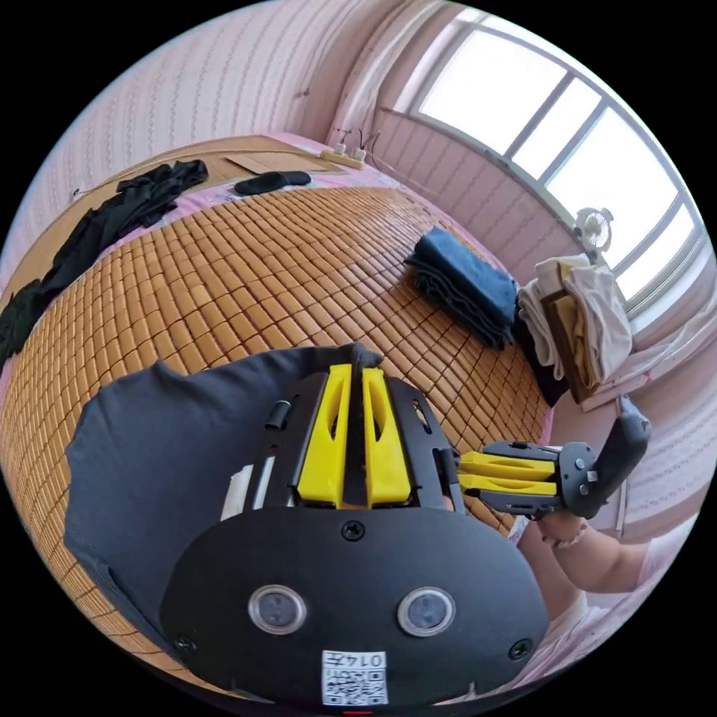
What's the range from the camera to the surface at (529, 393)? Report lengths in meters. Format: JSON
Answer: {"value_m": 0.377}
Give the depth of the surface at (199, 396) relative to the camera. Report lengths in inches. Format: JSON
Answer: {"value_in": 6.7}
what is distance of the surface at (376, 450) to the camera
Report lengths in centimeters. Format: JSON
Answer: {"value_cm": 7.4}
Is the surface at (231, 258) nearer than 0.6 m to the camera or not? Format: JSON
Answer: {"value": true}
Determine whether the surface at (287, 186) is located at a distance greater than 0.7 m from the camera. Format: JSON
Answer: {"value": false}
